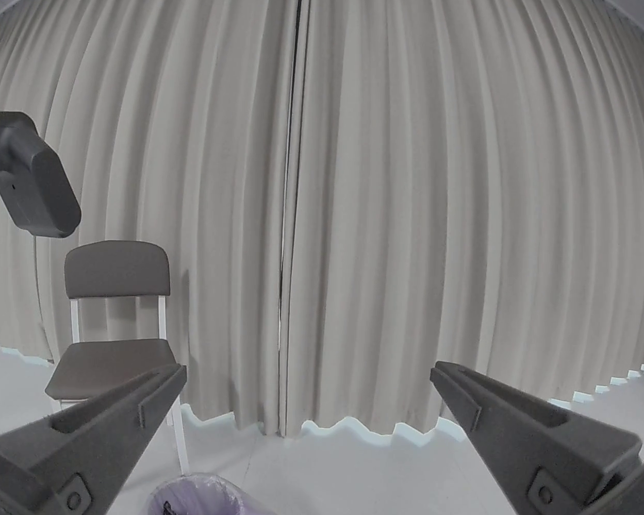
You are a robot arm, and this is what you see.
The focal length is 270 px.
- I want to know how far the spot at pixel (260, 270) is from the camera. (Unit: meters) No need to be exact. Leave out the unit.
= 1.03
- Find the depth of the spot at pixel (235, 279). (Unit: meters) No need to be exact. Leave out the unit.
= 0.97
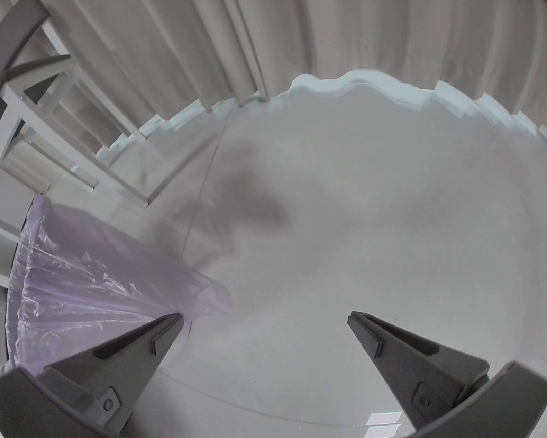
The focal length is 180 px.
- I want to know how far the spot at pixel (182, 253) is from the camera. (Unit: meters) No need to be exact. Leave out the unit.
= 0.31
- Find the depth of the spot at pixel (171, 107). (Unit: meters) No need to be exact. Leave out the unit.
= 0.50
